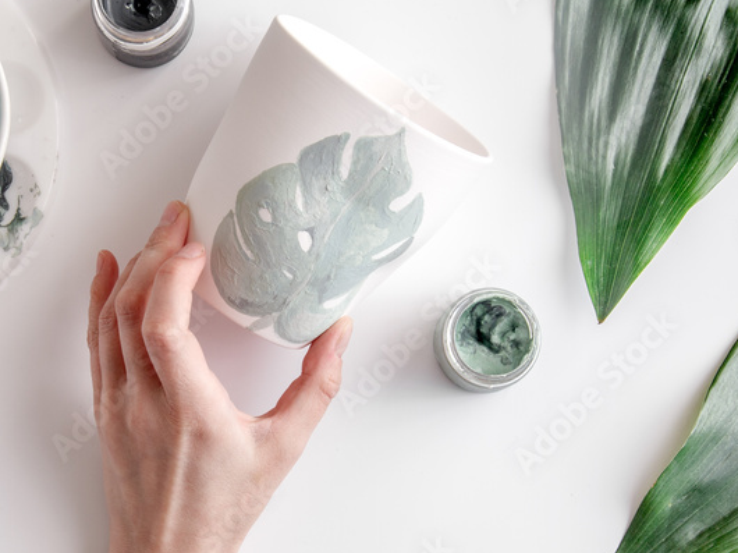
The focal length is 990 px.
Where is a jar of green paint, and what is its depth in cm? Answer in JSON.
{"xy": [486, 340], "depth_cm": 39.6}
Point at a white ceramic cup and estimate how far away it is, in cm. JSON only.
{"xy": [320, 183], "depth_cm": 30.5}
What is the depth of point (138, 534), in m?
0.372
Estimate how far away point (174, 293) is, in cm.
33.4
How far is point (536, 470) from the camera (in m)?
0.409
